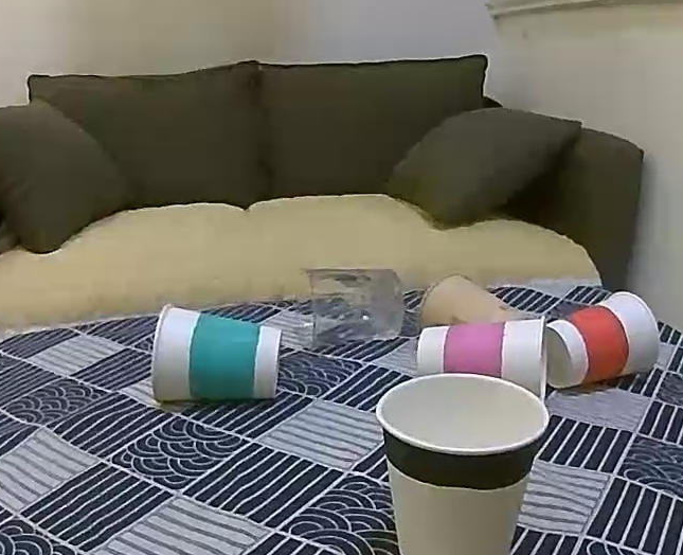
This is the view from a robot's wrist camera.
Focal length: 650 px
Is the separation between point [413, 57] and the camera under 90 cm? No.
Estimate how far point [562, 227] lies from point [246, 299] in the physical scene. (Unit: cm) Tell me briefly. Between point [246, 299] and point [562, 227], the distance is 62.3 cm.
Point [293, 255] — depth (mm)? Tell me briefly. Point [293, 255] lies at roughly 1060 mm from the camera.
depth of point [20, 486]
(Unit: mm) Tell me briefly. The estimated depth of point [20, 486] from the camera is 383 mm.
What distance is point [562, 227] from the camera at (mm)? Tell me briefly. From the lens, point [562, 227] is about 1225 mm away.
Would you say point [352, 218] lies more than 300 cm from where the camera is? No.
